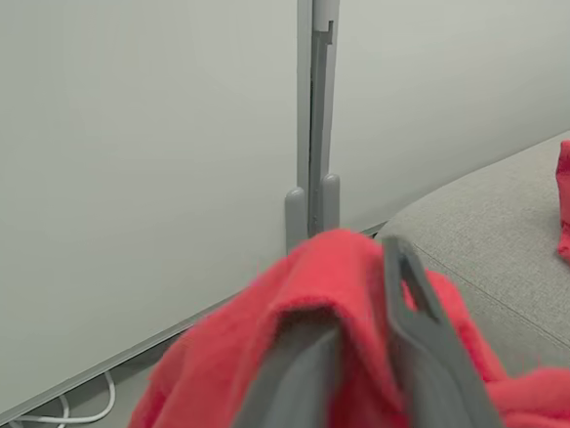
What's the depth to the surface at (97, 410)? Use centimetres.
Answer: Roughly 75.6 cm
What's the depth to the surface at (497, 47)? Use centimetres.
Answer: Roughly 95.2 cm
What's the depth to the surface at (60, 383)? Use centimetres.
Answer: Roughly 70.5 cm
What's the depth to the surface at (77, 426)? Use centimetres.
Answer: Roughly 73.5 cm
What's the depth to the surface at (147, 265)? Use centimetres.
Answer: Roughly 70.5 cm
